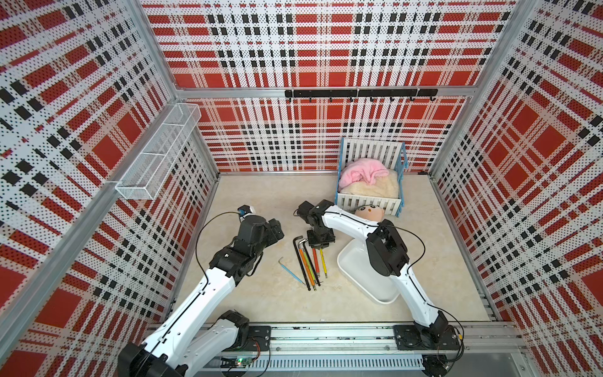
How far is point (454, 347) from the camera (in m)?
0.731
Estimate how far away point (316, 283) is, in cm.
86.1
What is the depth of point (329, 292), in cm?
85.6
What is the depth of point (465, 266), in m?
0.923
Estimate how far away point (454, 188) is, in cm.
110.2
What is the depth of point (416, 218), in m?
1.047
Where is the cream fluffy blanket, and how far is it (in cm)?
(387, 185), 106.3 cm
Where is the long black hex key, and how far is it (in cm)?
(294, 241), 97.1 cm
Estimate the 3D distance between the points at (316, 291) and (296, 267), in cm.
11.9
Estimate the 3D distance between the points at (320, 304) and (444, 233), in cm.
61.8
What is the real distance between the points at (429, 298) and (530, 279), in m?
0.356
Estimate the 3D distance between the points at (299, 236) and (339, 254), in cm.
21.0
